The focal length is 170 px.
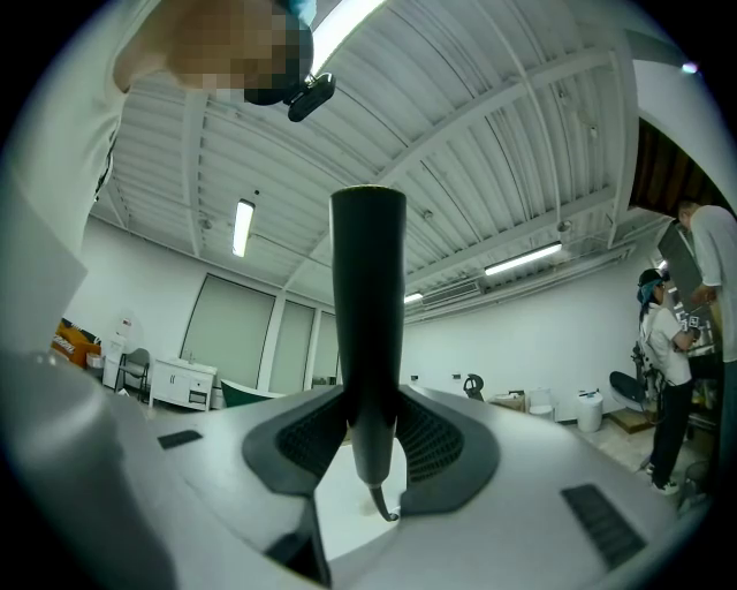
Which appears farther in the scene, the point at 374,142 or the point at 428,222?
the point at 428,222

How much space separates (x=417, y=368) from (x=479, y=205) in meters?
3.73

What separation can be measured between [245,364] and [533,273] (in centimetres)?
601.0

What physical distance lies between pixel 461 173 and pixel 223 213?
3.11 metres

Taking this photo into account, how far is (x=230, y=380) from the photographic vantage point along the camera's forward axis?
8.452 feet

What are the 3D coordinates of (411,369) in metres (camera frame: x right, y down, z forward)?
(1.012, 1.807, 4.242)

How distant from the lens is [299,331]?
3.80m

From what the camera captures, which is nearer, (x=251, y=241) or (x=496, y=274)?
(x=251, y=241)

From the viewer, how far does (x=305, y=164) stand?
145.3cm

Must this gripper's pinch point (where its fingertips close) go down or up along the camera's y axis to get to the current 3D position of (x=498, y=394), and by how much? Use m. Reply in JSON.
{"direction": "down", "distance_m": 1.737}

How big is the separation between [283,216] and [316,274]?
145.1cm

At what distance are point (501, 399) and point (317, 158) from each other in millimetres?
3999

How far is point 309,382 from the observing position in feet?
11.54

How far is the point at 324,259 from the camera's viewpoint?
294.6 centimetres

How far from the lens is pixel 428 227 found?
2189 millimetres

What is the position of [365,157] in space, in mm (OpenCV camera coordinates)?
(-65, -1374, 1409)

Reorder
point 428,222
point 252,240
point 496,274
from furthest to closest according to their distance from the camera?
point 496,274, point 252,240, point 428,222

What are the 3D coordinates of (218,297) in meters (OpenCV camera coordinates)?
(-3.057, -0.026, 2.786)

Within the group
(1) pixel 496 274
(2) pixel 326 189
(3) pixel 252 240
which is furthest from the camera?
(1) pixel 496 274

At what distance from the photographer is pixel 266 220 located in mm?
2114

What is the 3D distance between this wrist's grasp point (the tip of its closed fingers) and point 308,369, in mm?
4067

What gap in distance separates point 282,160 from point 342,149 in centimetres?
64.1

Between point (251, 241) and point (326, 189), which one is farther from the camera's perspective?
point (251, 241)

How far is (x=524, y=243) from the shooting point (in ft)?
7.04

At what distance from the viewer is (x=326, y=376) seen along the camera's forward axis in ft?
12.85

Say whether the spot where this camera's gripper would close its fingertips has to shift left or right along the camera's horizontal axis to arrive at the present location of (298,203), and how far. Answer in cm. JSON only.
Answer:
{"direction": "left", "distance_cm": 90.1}

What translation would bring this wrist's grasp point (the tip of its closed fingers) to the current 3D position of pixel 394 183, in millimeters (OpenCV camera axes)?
(245, -1299, 1562)
